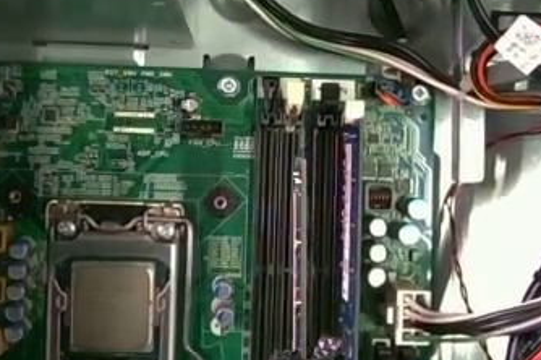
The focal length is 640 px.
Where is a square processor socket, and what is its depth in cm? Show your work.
Location: (117, 289)
Endpoints: (112, 261), (112, 352)
Size in pixels = 352 - 261 = 91 px
Actual size: about 3.2 cm
Distance = focal length * actual size / size in pixels = 640 * 3.2 / 91 = 22.5 cm
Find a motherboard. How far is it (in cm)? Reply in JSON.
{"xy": [34, 263], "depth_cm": 23.2}
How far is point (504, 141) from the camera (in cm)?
26.1
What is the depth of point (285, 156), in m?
0.236
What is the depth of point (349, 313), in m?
0.230
